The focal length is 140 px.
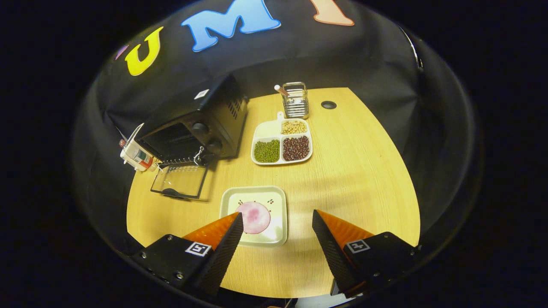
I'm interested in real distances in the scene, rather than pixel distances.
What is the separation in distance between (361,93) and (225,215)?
2.317 feet

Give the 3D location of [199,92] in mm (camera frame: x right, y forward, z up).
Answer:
(-203, 290, 199)

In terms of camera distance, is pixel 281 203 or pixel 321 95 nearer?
pixel 281 203

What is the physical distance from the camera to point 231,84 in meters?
0.350

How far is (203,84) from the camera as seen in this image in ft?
1.100

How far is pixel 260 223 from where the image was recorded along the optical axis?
25.5 centimetres

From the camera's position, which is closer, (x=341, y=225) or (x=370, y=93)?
(x=341, y=225)

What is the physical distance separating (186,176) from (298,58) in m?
0.596

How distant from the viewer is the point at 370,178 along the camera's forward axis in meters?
0.252

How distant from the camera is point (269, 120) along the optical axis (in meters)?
0.426

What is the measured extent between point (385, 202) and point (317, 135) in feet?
0.861

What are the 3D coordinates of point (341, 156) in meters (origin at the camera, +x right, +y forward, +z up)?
(0.161, 0.302, 0.003)

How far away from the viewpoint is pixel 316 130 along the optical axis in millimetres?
363

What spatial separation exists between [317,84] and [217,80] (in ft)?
1.234

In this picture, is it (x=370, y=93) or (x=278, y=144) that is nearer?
(x=278, y=144)

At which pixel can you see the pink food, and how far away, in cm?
(254, 216), 26.8 cm

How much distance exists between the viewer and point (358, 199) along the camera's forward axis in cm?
23.5

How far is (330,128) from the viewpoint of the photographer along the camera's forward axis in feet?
1.169
